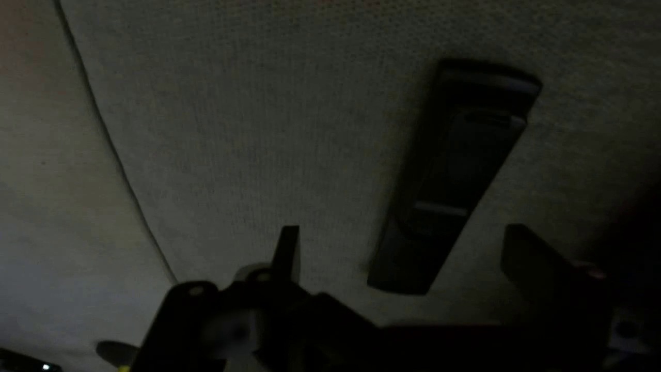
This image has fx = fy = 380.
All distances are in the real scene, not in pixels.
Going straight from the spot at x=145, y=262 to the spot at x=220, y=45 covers 46.9 inches.
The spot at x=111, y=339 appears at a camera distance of 69.3 inches.
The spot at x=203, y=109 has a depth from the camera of 9.1 inches.
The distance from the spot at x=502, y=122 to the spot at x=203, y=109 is 6.7 inches.
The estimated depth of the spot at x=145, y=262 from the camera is 47.8 inches.
